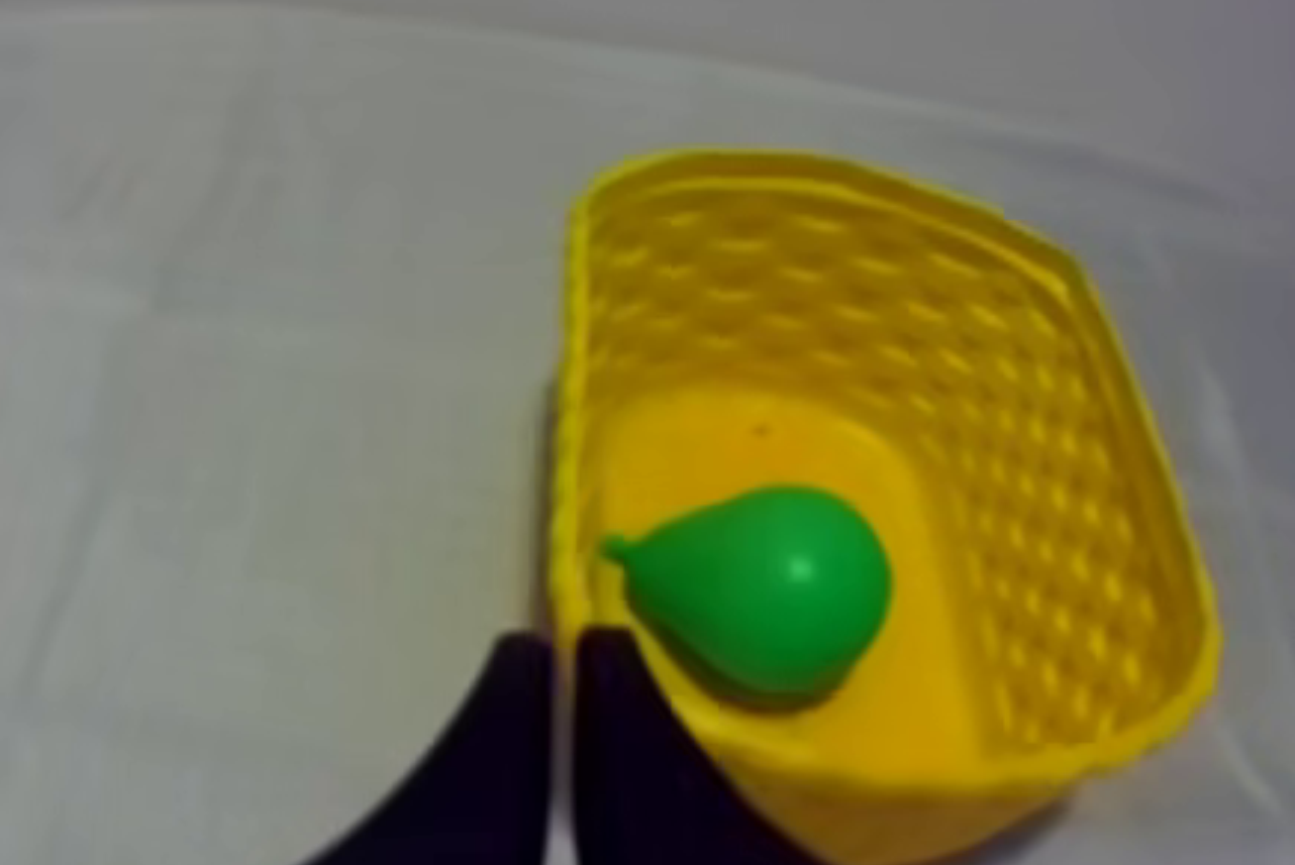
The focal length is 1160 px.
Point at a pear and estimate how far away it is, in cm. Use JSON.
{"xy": [758, 575], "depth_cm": 32.7}
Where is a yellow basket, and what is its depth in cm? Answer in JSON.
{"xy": [836, 337], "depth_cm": 41.9}
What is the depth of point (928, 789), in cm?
23.0
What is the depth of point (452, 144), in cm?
51.0
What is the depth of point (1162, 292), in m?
0.55
